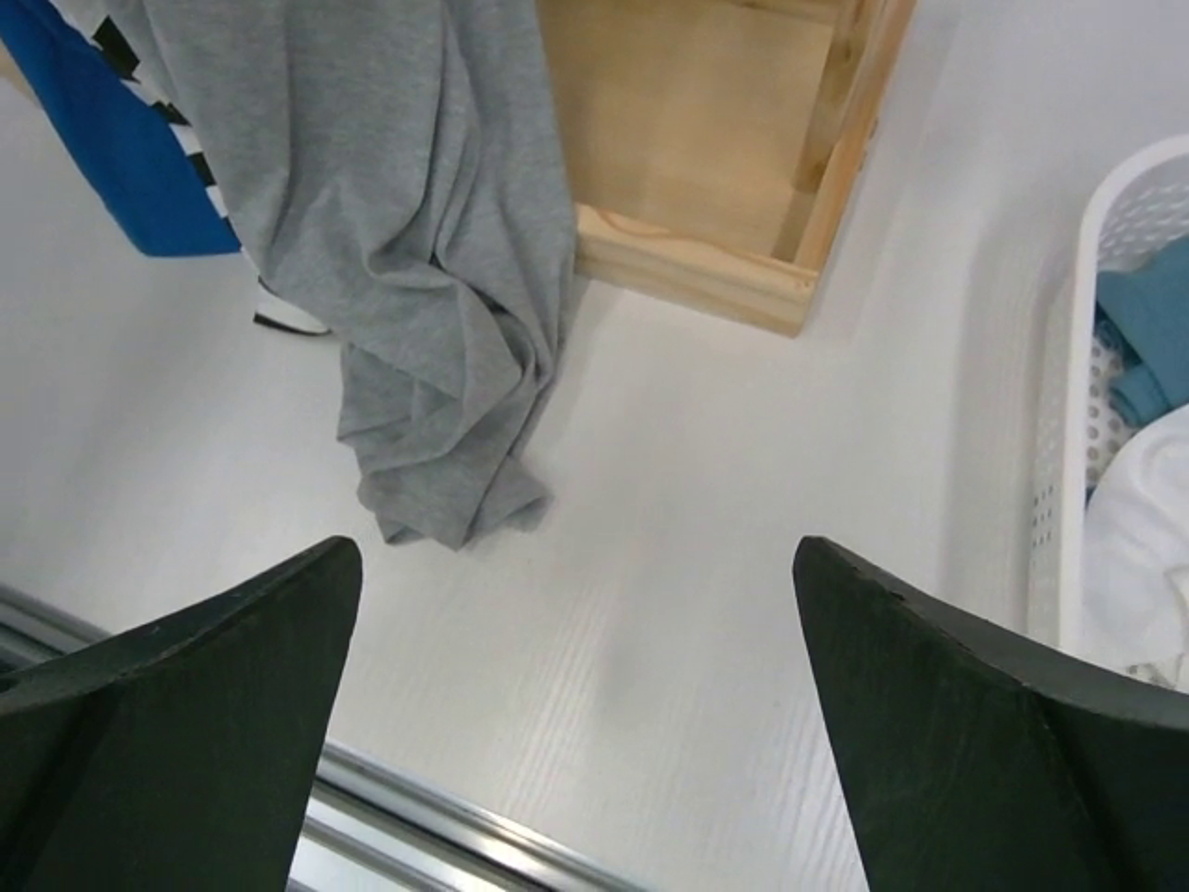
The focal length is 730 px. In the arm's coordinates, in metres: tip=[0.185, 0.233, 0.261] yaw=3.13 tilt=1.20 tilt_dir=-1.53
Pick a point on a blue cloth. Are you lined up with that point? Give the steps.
Blue cloth: pixel (1145, 301)
Going straight down, the gripper lands at: (641, 639)
Gap right in the image: about 0.268 m
Gap up in the image: about 0.165 m
Image right, in the arm's axes = (cos(yaw), sin(yaw)) = (cos(3.13), sin(3.13)) = (-1.000, 0.012)
Image up, in the arm's axes = (-sin(yaw), cos(yaw)) = (-0.012, -1.000)
Move = gap right * image right + gap up * image up = 0.268 * (-1.000, 0.012) + 0.165 * (-0.012, -1.000) = (-0.270, -0.162) m
New position = tip + move = (0.185, 0.233) + (-0.270, -0.162) = (-0.085, 0.071) m
Length of the move = sqrt((-0.270)^2 + (-0.162)^2) = 0.315 m
Lined up (within 0.02 m)? 0.315 >= 0.02, so no
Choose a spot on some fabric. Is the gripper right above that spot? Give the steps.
Fabric: pixel (378, 138)
Going straight down, the gripper lands at: (641, 639)
Gap right in the image: about -0.124 m
Gap up in the image: about 0.241 m
Image right, in the arm's axes = (cos(yaw), sin(yaw)) = (cos(3.13), sin(3.13)) = (-1.000, 0.012)
Image up, in the arm's axes = (-sin(yaw), cos(yaw)) = (-0.012, -1.000)
Move = gap right * image right + gap up * image up = -0.124 * (-1.000, 0.012) + 0.241 * (-0.012, -1.000) = (0.121, -0.242) m
New position = tip + move = (0.185, 0.233) + (0.121, -0.242) = (0.306, -0.009) m
Length of the move = sqrt(0.121^2 + (-0.242)^2) = 0.271 m
Lined up (within 0.02 m)? 0.271 >= 0.02, so no
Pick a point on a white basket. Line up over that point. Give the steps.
White basket: pixel (1137, 212)
Going straight down, the gripper lands at: (641, 639)
Gap right in the image: about 0.261 m
Gap up in the image: about 0.205 m
Image right, in the arm's axes = (cos(yaw), sin(yaw)) = (cos(3.13), sin(3.13)) = (-1.000, 0.012)
Image up, in the arm's axes = (-sin(yaw), cos(yaw)) = (-0.012, -1.000)
Move = gap right * image right + gap up * image up = 0.261 * (-1.000, 0.012) + 0.205 * (-0.012, -1.000) = (-0.263, -0.202) m
New position = tip + move = (0.185, 0.233) + (-0.263, -0.202) = (-0.078, 0.031) m
Length of the move = sqrt((-0.263)^2 + (-0.202)^2) = 0.332 m
Lined up before the move (within 0.02 m)? 0.332 >= 0.02, so no
